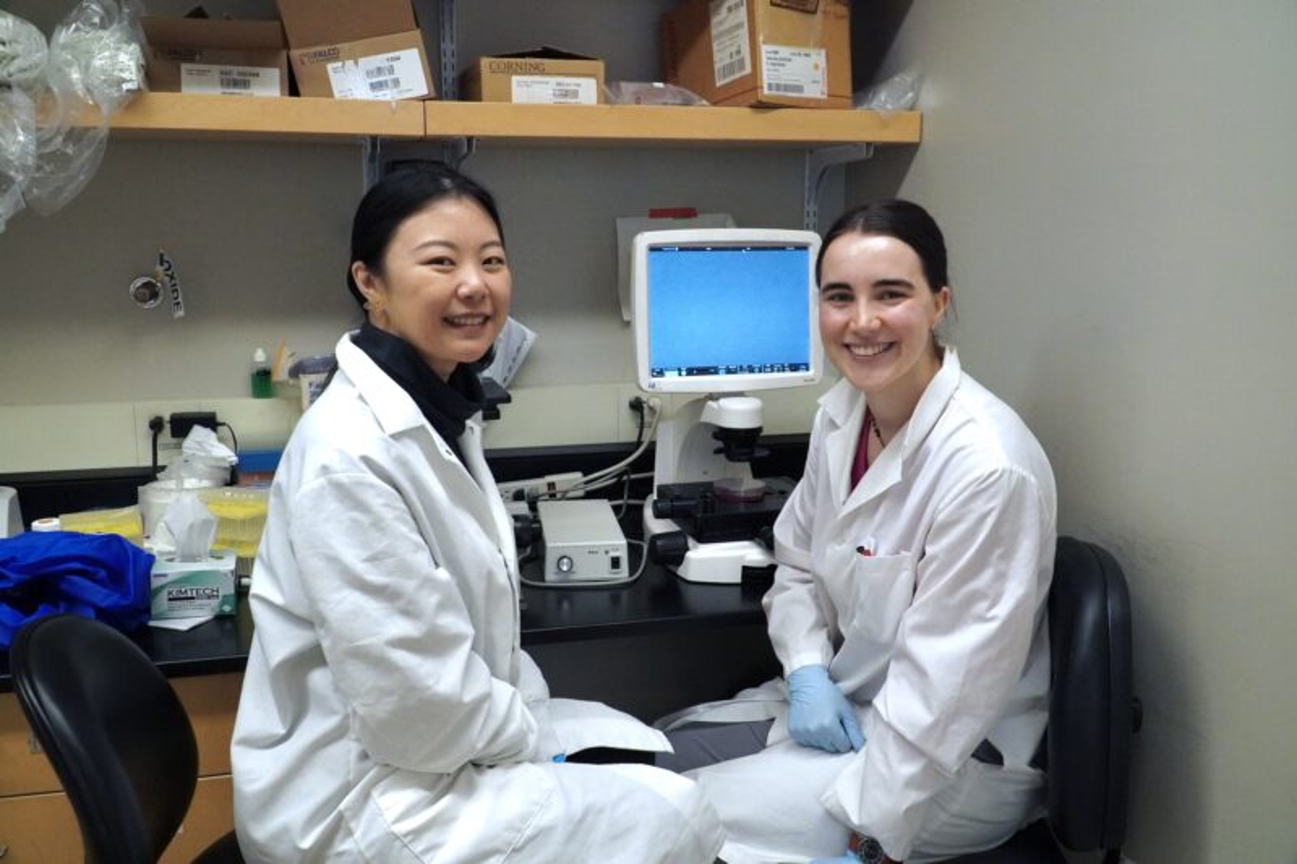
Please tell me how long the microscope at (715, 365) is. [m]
0.516 m.
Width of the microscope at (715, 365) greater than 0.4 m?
No.
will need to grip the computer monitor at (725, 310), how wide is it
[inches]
10.4 in.
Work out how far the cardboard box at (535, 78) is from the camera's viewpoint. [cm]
207.6 cm.
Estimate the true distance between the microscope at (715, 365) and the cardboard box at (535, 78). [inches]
19.6 in.
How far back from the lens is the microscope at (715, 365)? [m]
2.086 m.
